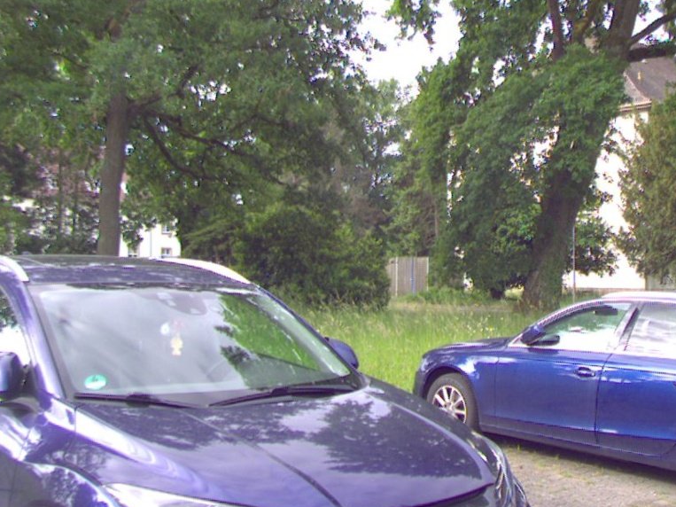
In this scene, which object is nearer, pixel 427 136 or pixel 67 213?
pixel 427 136

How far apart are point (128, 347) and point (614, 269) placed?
1777 inches

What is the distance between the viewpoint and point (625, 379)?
647 centimetres

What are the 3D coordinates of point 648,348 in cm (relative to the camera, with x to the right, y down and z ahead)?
(231, 68, 639)

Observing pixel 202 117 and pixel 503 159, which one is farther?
pixel 202 117

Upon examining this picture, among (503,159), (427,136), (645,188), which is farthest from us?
(645,188)

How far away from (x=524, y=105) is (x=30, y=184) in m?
27.9

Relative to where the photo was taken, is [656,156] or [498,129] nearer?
[498,129]

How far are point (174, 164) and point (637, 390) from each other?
21.4 metres

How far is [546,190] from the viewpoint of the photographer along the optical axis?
22147mm

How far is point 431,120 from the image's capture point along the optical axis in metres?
32.1

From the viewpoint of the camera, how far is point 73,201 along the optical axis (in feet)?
145

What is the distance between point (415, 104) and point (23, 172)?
23797 millimetres

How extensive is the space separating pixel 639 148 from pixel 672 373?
41383 millimetres

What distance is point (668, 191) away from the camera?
4029cm

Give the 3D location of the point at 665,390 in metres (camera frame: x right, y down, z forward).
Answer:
(2.36, 0.94, 6.16)

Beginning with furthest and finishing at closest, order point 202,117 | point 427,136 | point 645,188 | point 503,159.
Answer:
point 645,188 > point 427,136 > point 202,117 > point 503,159

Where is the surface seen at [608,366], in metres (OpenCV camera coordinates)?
(2.07, 0.83, 6.59)

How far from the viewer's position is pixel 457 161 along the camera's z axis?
31.2 m

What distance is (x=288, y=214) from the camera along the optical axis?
28247mm

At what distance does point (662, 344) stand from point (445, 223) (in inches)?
768

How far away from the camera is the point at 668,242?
4098 centimetres

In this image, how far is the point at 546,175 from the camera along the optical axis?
22205 mm
